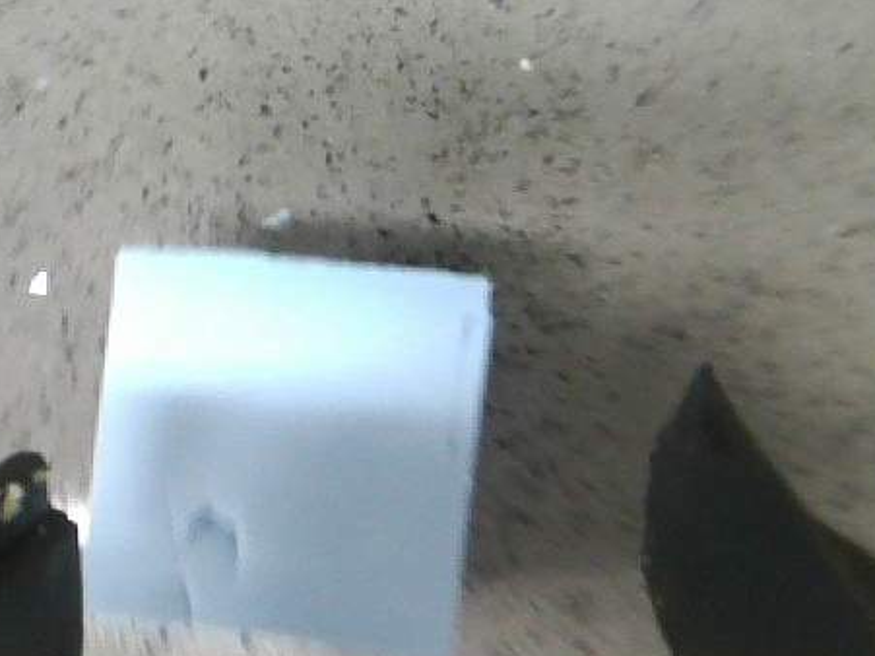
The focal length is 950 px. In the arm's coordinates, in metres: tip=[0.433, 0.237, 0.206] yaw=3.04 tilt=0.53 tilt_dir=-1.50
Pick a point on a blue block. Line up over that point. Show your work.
Blue block: at (291, 400)
Going straight down, the gripper lands at: (377, 494)
Gap right in the picture ≈ -0.012 m
Gap up in the picture ≈ 0.014 m
Picture right, in the arm's axes = (cos(yaw), sin(yaw)) = (cos(3.04), sin(3.04)) = (-0.995, 0.101)
Picture up, in the arm's axes = (-sin(yaw), cos(yaw)) = (-0.101, -0.995)
Move = gap right × picture right + gap up × picture up = -0.012 × (-0.995, 0.101) + 0.014 × (-0.101, -0.995) = (0.011, -0.015) m
Target = tip + move = (0.433, 0.237) + (0.011, -0.015) = (0.444, 0.222) m
Length of the move = √(0.011² + (-0.015)²) = 0.019 m
Lined up to begin with (within 0.02 m)? 0.019 < 0.02, so yes
